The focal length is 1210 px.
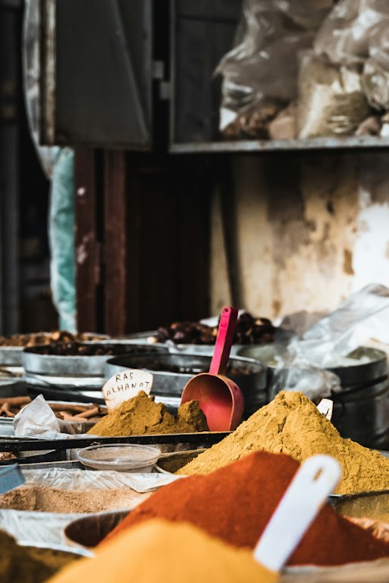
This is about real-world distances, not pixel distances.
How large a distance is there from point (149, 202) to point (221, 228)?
274 millimetres

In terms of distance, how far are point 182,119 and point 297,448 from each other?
197cm

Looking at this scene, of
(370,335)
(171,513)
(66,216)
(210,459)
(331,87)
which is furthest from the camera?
(66,216)

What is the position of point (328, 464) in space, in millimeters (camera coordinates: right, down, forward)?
(89, 115, 803)

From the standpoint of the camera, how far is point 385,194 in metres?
3.10

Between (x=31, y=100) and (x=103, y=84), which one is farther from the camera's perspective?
(x=31, y=100)

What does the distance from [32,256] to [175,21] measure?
153 centimetres

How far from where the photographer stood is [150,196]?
3319 millimetres

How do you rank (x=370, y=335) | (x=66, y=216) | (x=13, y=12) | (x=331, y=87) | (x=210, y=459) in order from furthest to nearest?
(x=13, y=12), (x=66, y=216), (x=331, y=87), (x=370, y=335), (x=210, y=459)

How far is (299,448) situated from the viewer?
128 centimetres

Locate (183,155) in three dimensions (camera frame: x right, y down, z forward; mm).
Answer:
(-31, -375, 3349)

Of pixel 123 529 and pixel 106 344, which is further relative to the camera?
pixel 106 344

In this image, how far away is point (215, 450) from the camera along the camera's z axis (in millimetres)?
1345

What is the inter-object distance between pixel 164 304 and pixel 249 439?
205cm

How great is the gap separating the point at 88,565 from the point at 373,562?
253 mm

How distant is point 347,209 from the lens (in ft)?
10.5

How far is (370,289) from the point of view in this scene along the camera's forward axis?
2.46 m

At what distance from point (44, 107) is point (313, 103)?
646 mm

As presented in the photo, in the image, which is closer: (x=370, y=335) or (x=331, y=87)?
(x=370, y=335)

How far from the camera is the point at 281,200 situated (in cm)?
336

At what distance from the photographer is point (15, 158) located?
4357mm

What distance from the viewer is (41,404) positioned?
5.67 feet

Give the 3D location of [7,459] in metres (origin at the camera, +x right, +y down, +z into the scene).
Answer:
(-0.23, 0.21, 1.49)
